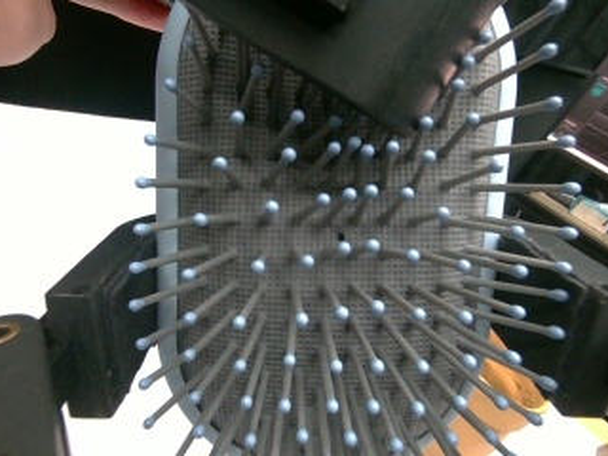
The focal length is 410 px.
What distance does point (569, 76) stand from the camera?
54.89 inches

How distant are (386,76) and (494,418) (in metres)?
0.21

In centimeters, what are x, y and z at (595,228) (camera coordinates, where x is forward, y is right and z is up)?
(111.7, 77.1, -0.3)

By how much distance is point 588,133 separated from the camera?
4.601 ft

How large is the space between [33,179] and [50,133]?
0.265 feet

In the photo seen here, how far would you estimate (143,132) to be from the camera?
44.3 centimetres

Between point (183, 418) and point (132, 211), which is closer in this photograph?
point (183, 418)

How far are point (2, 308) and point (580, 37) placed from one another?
187.0cm

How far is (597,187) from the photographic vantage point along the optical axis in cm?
143.0

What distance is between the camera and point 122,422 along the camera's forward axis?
183 mm

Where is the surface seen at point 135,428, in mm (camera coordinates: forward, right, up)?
(184, -77, -91)

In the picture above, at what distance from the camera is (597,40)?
4.845 feet

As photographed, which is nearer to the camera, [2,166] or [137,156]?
[2,166]

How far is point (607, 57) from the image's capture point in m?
1.35

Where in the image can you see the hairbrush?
(323, 285)

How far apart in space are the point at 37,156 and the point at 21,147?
15 millimetres

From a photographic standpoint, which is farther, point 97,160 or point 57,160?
point 97,160

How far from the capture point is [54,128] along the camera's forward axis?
36.2cm
